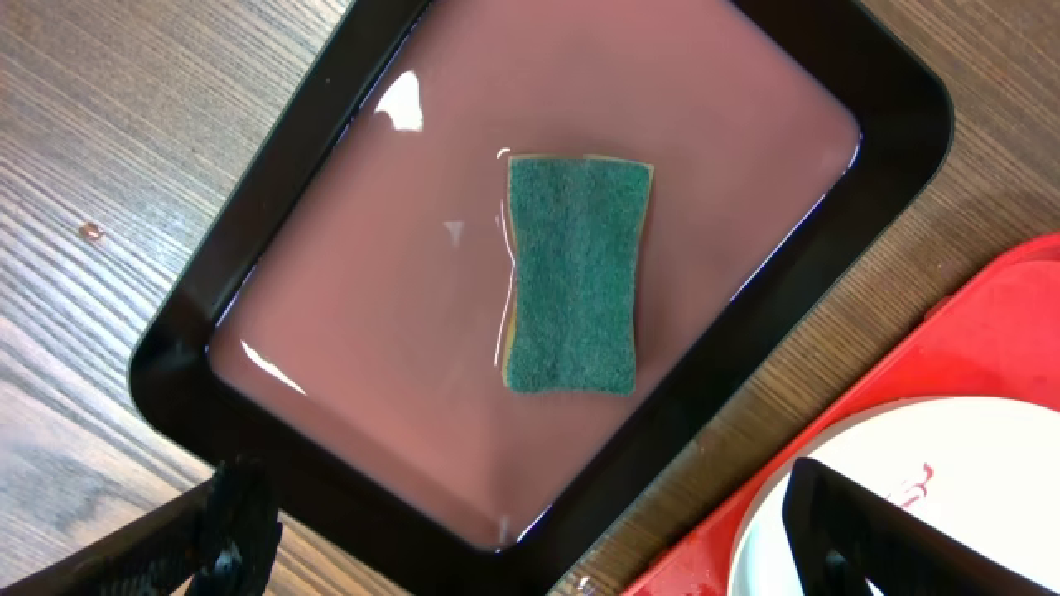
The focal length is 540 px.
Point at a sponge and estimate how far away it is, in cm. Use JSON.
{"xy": [575, 196], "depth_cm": 19.9}
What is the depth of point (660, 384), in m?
0.24
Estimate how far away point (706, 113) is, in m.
0.21
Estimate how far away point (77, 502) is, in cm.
25.9
